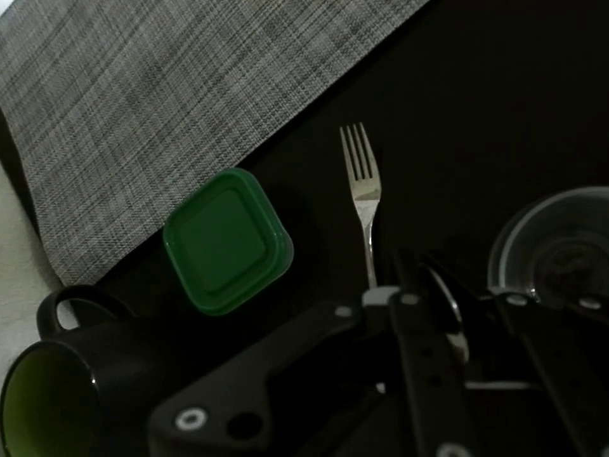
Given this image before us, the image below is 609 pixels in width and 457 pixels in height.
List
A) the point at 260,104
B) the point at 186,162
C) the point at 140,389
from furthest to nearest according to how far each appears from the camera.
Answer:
1. the point at 186,162
2. the point at 260,104
3. the point at 140,389

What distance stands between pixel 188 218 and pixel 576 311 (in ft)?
0.936

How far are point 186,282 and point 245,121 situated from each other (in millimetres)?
132

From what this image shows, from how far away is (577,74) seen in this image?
0.274 meters

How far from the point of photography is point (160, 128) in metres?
0.413

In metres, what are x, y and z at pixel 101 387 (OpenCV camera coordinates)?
(-0.117, 0.092, 0.279)

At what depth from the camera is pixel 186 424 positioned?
84 millimetres

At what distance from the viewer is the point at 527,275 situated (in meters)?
0.246

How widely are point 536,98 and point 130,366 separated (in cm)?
30.6

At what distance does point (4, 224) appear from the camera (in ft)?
1.534

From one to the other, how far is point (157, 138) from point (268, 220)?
0.155 meters

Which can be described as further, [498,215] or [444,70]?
[444,70]

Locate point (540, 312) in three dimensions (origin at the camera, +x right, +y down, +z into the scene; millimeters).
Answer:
(61, 22, 116)

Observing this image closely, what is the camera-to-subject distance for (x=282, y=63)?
14.09 inches

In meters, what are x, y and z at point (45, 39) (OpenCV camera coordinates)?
(-0.264, -0.195, 0.500)

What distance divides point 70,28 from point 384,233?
1.268 feet

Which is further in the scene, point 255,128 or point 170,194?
point 170,194

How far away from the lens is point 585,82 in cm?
27.2

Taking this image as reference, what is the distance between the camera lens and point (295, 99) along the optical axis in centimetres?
35.3

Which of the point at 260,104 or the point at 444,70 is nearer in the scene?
the point at 444,70

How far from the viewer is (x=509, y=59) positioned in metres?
0.293

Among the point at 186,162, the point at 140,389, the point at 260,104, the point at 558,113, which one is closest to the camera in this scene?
the point at 558,113

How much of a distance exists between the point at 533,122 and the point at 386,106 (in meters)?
0.098
